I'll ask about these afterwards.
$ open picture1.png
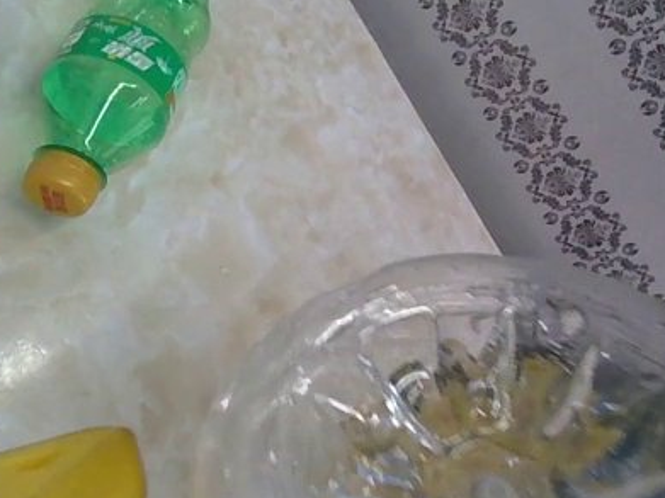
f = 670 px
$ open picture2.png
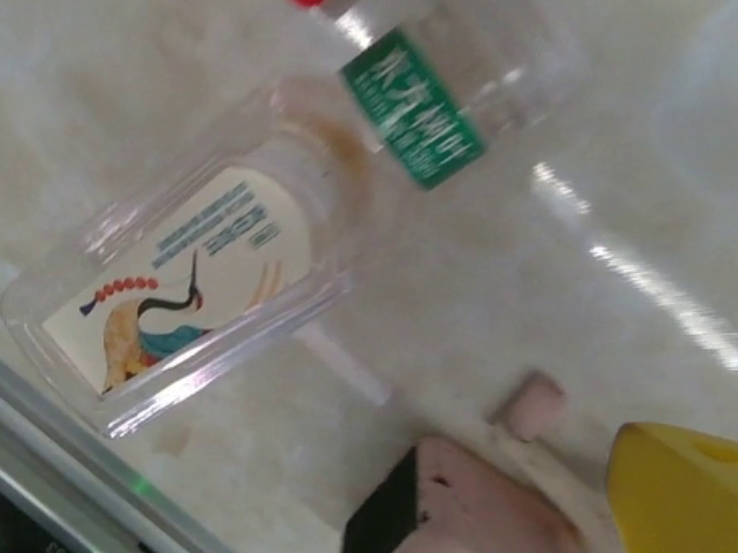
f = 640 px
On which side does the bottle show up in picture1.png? left
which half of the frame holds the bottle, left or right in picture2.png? left
